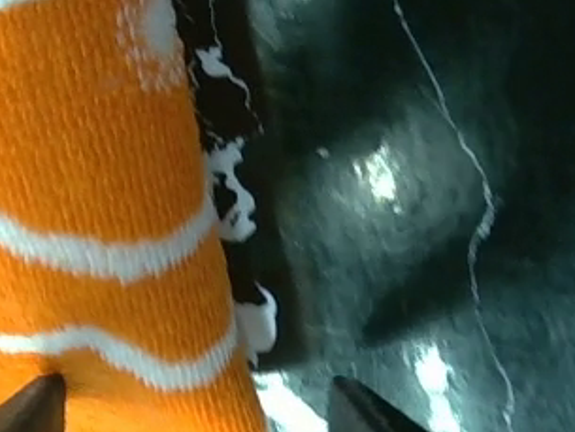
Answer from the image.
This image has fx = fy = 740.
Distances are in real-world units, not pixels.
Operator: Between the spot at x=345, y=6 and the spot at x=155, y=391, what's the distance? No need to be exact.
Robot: 3 in
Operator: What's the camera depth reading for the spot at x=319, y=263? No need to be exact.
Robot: 6 in
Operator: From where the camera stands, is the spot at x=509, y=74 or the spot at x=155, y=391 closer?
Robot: the spot at x=509, y=74
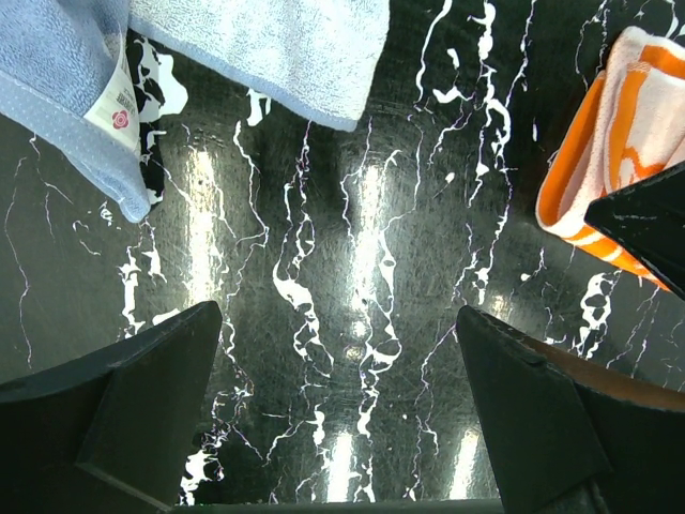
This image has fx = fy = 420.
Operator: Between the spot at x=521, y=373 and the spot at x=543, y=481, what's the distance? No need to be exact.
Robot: 1 in
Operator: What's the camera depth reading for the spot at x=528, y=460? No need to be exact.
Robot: 4 in
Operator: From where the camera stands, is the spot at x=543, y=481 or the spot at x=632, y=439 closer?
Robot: the spot at x=632, y=439
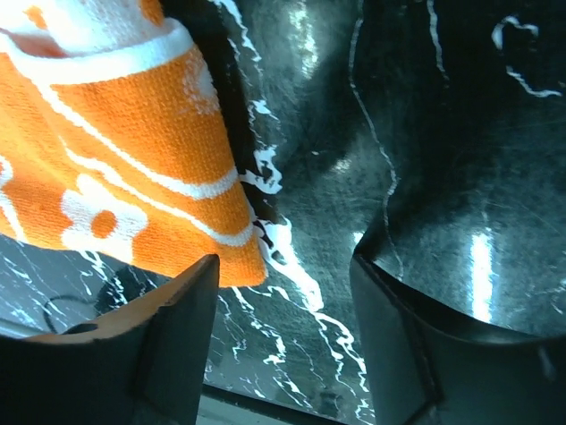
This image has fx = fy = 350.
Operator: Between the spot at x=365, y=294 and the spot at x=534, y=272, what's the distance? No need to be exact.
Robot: 2 in
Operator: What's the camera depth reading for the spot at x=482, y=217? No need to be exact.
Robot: 4 in
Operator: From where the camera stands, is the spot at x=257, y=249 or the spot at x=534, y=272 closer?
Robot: the spot at x=534, y=272
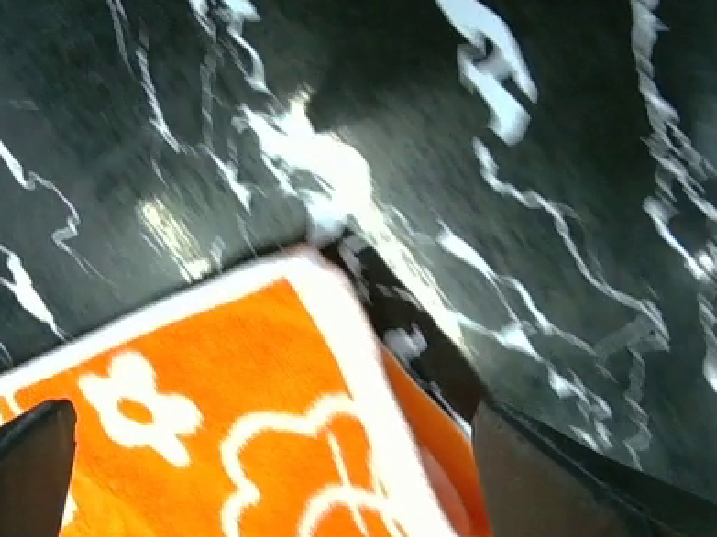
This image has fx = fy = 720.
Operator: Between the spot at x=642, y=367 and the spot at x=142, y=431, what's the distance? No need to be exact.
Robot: 7 in
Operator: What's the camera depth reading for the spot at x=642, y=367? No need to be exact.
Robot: 8 in
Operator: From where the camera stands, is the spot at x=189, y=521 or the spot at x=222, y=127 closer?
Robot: the spot at x=222, y=127
